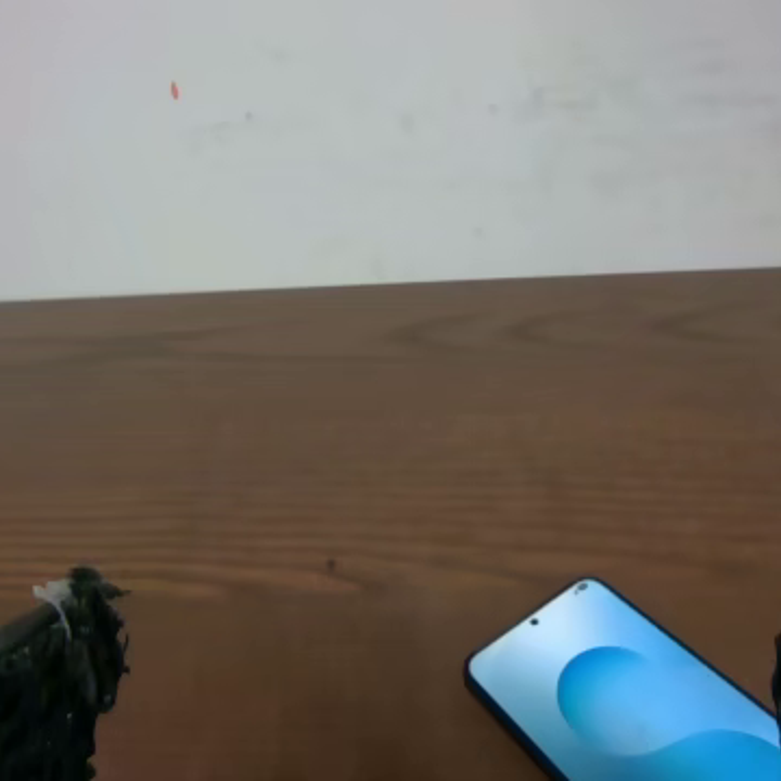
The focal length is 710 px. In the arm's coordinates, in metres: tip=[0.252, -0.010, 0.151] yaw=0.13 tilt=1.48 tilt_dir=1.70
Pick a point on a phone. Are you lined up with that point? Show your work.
Phone: pixel (612, 703)
Going straight down, the gripper lands: below the picture
Offset right in the picture: about 0.052 m
Offset up in the picture: about 0.095 m
Picture right, in the arm's axes = (cos(yaw), sin(yaw)) = (cos(0.13), sin(0.13)) = (0.992, 0.130)
Picture up, in the arm's axes = (-sin(yaw), cos(yaw)) = (-0.130, 0.992)
Move = offset right * picture right + offset up * picture up = 0.052 * (0.992, 0.130) + 0.095 * (-0.130, 0.992) = (0.039, 0.101) m
New position = tip + move = (0.252, -0.010) + (0.039, 0.101) = (0.291, 0.091) m
Length of the move = sqrt(0.039^2 + 0.101^2) = 0.108 m
Lined up (within 0.02 m)? 0.108 >= 0.02, so no
